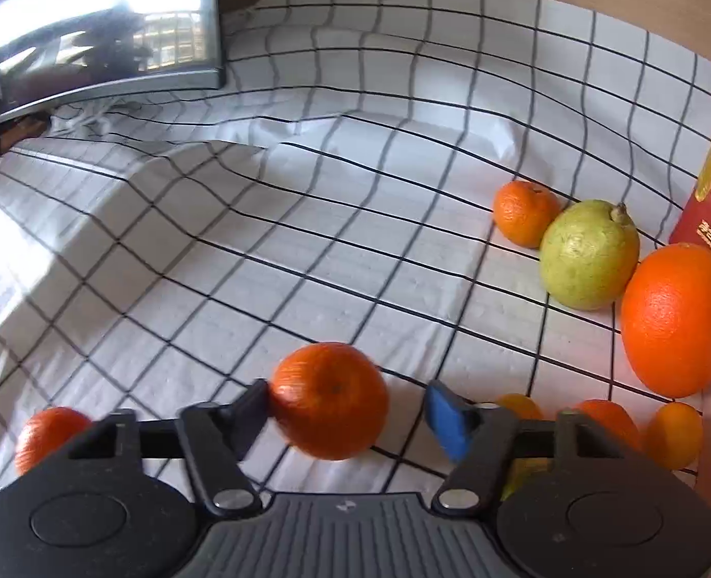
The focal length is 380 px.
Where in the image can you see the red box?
(701, 208)

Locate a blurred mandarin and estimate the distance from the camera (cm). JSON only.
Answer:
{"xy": [330, 400], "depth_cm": 13.5}

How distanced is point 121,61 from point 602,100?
439mm

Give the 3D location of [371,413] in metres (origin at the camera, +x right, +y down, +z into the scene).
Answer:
(0.006, 0.047, 0.140)

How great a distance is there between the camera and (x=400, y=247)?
246mm

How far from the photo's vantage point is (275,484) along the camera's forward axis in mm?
148

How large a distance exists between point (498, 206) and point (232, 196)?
0.653 ft

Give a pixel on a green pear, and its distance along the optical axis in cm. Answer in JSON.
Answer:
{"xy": [588, 256], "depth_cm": 16.7}

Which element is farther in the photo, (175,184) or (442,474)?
(175,184)

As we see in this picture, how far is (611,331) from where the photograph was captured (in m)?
0.191

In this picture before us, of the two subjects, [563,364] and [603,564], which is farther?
[563,364]

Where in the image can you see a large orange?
[678, 318]

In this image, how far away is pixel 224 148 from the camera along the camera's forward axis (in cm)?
30.3

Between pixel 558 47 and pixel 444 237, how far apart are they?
0.195 meters

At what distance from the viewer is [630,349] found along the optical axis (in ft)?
0.507

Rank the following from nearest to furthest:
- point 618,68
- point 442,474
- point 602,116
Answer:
point 442,474 → point 618,68 → point 602,116

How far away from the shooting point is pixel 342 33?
0.904 ft

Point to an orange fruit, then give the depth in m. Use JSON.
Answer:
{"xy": [48, 436], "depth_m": 0.099}

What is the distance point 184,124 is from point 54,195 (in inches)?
6.80

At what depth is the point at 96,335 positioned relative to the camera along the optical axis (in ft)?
0.673

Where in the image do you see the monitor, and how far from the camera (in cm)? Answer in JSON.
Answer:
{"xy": [102, 28], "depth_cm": 24.7}

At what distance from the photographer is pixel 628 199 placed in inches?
9.41

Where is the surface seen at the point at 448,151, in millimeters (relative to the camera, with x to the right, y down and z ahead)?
(67, -98, 257)
